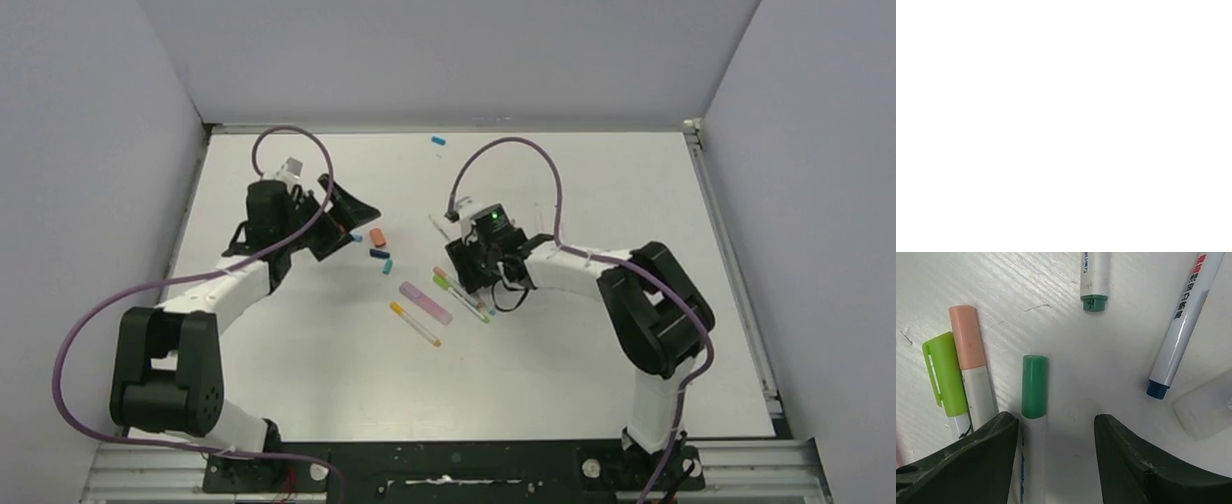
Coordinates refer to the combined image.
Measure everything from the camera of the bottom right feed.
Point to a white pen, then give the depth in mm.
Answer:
(1029, 489), 151 mm

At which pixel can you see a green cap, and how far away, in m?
(1034, 387), 0.140 m

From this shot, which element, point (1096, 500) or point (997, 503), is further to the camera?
point (1096, 500)

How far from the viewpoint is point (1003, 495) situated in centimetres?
11.6

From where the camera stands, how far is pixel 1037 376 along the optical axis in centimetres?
13.9

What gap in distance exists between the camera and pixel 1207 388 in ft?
0.463

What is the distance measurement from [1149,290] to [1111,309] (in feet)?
0.067

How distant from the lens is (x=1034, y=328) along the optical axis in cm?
14.3

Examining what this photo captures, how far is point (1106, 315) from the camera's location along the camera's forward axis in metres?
0.141

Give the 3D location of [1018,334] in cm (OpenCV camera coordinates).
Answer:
(-2.3, -2.2, 14.4)

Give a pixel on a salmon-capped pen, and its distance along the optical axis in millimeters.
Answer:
(968, 335), 137 millimeters

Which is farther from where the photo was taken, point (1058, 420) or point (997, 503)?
point (1058, 420)

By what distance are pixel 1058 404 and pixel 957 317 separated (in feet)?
0.215

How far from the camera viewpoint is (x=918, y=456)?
0.156 meters

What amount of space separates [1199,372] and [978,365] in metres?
0.110

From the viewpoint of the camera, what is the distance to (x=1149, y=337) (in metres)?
0.143

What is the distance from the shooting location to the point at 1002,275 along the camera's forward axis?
14.0 centimetres

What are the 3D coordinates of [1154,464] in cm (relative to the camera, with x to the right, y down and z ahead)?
(2.6, 2.4, 8.1)

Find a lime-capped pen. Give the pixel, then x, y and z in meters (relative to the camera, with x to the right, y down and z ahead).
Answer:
(945, 383), at (-0.058, 0.003, 0.139)

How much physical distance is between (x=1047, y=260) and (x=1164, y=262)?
0.182ft
